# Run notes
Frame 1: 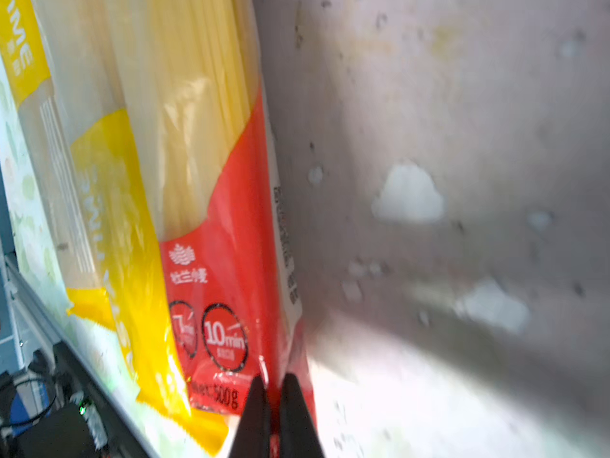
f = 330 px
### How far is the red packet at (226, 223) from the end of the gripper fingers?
4.7 centimetres

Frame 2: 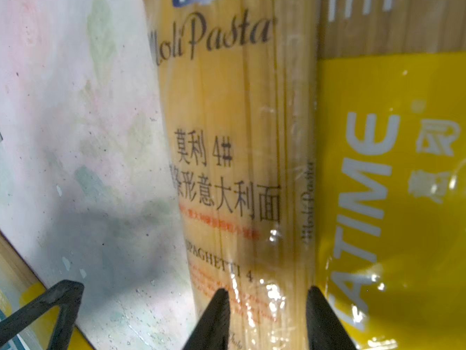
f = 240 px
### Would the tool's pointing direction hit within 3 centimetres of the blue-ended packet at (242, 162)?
no

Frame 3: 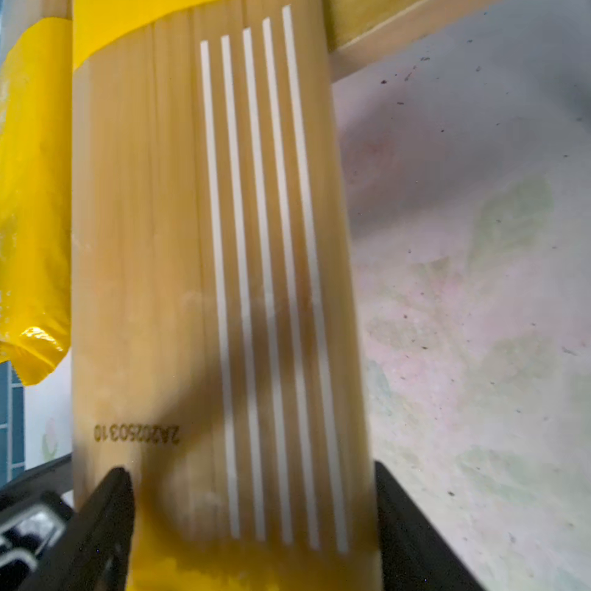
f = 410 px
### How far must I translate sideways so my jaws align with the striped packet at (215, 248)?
left 0.4 centimetres

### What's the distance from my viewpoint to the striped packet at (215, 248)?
9.1 centimetres

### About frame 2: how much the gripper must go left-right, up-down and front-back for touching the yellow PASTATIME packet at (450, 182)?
right 5.4 centimetres, then up 5.3 centimetres, then back 0.3 centimetres

